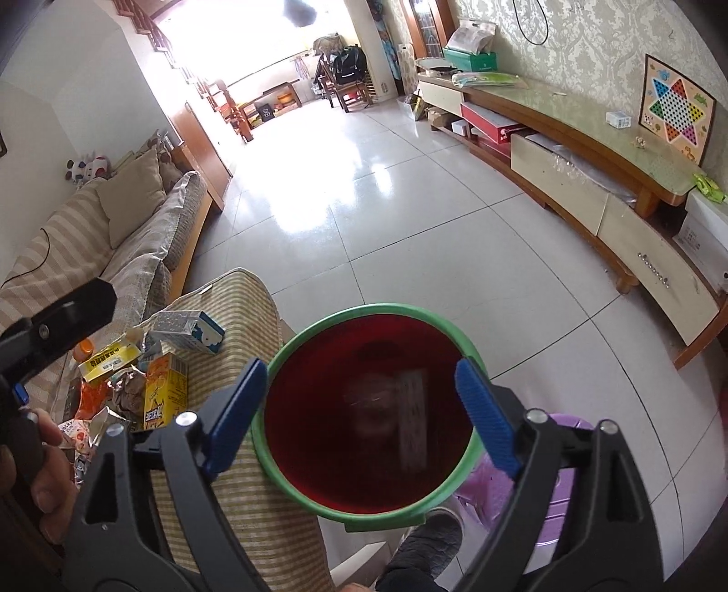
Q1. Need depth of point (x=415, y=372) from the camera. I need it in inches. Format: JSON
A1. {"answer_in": 14.5}

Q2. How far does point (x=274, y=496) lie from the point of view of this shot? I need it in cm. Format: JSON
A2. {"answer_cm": 21.2}

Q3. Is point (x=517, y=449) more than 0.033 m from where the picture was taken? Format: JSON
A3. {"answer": true}

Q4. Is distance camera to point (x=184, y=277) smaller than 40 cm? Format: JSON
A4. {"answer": false}

